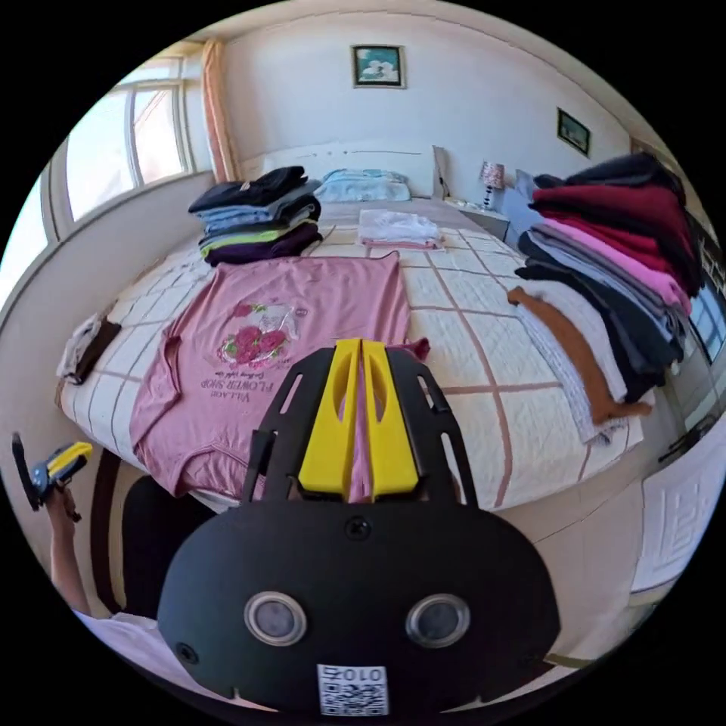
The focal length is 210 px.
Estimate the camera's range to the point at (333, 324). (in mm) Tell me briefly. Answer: The distance between the lens and the point at (333, 324) is 352 mm.
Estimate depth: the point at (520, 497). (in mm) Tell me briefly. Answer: The distance from the camera to the point at (520, 497) is 220 mm.
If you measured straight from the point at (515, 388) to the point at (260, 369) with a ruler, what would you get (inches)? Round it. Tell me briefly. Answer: The distance from the point at (515, 388) to the point at (260, 369) is 15 in.
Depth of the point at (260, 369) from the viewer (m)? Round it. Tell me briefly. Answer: The camera sees the point at (260, 369) at a depth of 0.29 m.
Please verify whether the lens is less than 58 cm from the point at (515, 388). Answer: yep
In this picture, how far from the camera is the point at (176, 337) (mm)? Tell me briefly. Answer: The z-distance from the camera to the point at (176, 337) is 327 mm.
